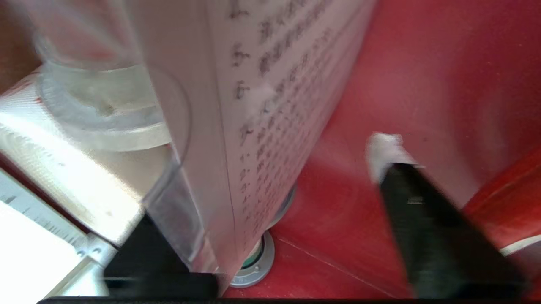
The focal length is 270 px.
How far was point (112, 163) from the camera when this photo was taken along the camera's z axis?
194 mm

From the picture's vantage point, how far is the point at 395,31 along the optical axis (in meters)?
0.151

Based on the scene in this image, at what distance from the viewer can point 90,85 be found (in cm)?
12.3

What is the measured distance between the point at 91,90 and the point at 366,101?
0.163m

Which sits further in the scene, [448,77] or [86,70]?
[448,77]

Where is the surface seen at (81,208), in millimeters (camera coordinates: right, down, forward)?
(-225, 65, 325)

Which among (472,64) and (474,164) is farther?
(474,164)

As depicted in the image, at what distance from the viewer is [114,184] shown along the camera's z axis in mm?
202

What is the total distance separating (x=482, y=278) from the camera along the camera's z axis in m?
0.065

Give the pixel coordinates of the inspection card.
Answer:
(271,106)

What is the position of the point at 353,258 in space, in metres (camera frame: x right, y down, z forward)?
(0.116, 0.150, 0.395)

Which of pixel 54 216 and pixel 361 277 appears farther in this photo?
pixel 361 277

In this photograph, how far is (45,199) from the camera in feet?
1.012

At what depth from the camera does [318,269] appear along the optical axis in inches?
17.32

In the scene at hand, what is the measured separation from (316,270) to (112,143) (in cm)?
38.9

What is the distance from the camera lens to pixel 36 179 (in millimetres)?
277

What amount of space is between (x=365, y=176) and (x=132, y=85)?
20.5 centimetres
